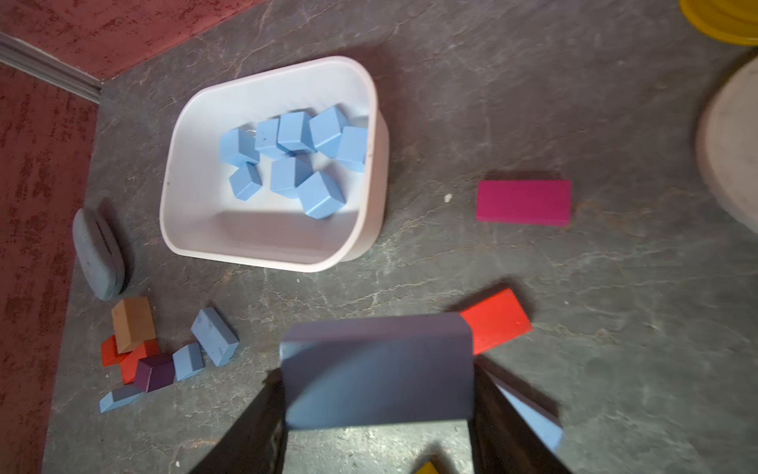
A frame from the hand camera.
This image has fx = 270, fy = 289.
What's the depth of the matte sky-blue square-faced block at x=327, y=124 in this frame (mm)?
It's about 251 millimetres away.
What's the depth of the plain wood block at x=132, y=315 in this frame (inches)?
Depth: 13.8 inches.
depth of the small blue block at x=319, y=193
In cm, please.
That's 24.4 centimetres.
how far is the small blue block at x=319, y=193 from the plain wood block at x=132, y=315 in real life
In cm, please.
Looks like 32.0 centimetres.
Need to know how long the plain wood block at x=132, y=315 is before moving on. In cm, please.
Roughly 6.3 centimetres.
